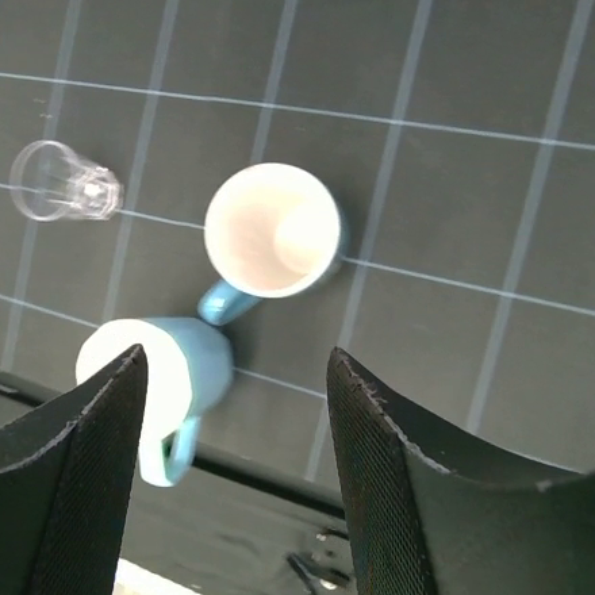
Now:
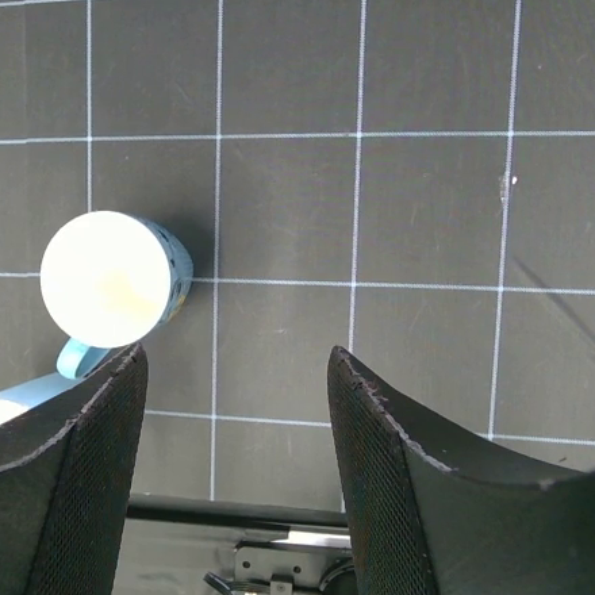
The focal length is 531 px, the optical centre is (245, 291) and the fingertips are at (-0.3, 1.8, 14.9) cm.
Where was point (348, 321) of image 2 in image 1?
[492, 331]
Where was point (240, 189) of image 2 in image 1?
[407, 178]
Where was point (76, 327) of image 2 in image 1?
[232, 270]
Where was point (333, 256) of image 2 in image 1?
[491, 261]
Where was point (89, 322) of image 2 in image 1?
[245, 268]
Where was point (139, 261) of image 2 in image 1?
[308, 219]
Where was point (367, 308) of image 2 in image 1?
[518, 323]
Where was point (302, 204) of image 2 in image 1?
[469, 203]
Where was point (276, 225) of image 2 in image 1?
[438, 219]
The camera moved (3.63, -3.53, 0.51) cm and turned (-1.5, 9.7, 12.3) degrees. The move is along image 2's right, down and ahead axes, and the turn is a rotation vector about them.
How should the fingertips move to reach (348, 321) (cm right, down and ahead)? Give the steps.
Match in image 1: (492, 331)
Lens distortion: small
With the camera's turn undone = (492, 331) rotated by (1.5, -9.7, -12.3) degrees = (391, 274)
Shift in y = 274 - 321 = -47 px
Pixels from centre = 274 - 291 = -17 px
Depth = (focal length * move down - pixels from centre * move ahead) / shift = (531 * (-3.53) - (-17) * 0.51) / (-47) = (-1874.43 - (-8.67)) / (-47) = -1865.76 / (-47) = 39.7 cm
Right of the camera = (x - centre x) * depth / focal length = (348 - 245) * 39.7 / 531 = 7.7 cm
Down from the camera = (y - centre y) * depth / focal length = (321 - 291) * 39.7 / 531 = 2.2 cm
Offset = (right, down, depth) - fingertips = (7.7, 2.2, 39.7) - (-0.3, 1.8, 14.9) = (8.0, 0.4, 24.8) cm
Would closing now pinch that exact spot? no
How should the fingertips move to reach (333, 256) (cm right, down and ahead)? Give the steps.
Match in image 1: (491, 261)
Lens distortion: small
With the camera's turn undone = (491, 261) rotated by (1.5, -9.7, -12.3) degrees = (377, 210)
Shift in y = 210 - 256 = -46 px
Pixels from centre = 210 - 291 = -81 px
Depth = (focal length * move down - pixels from centre * move ahead) / shift = (531 * (-3.53) - (-81) * 0.51) / (-46) = (-1874.43 - (-41.31)) / (-46) = -1833.12 / (-46) = 39.9 cm
Right of the camera = (x - centre x) * depth / focal length = (333 - 245) * 39.9 / 531 = 6.6 cm
Down from the camera = (y - centre y) * depth / focal length = (256 - 291) * 39.9 / 531 = -2.6 cm
Offset = (right, down, depth) - fingertips = (6.6, -2.6, 39.9) - (-0.3, 1.8, 14.9) = (6.9, -4.4, 25.0) cm
Would closing now pinch that exact spot? no
